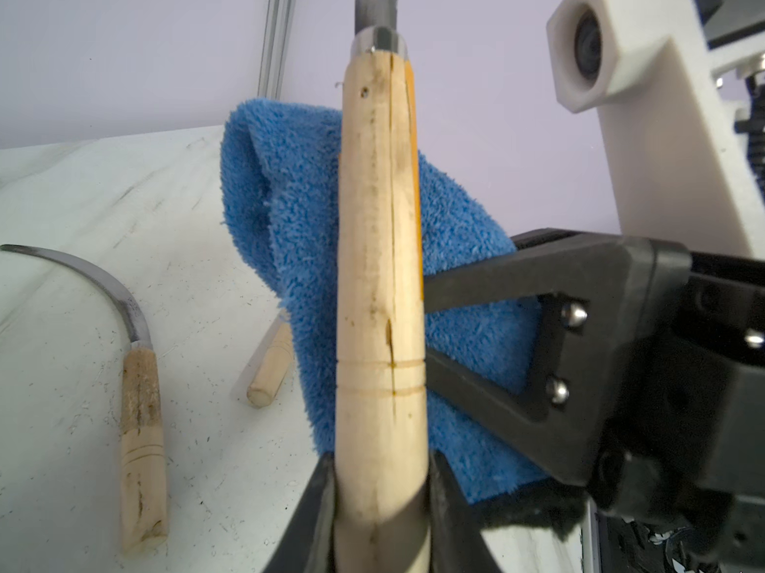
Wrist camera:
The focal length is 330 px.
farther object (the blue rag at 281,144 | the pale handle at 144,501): The pale handle
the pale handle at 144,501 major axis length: 12.6 cm
